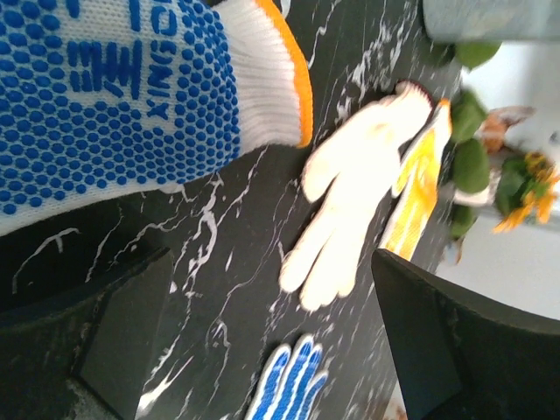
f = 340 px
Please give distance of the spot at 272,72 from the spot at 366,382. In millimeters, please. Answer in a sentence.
It comes to 489 millimeters.
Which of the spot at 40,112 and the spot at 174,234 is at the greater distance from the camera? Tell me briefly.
The spot at 174,234.
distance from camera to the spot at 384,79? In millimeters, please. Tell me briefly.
Somewhere near 297 millimeters.
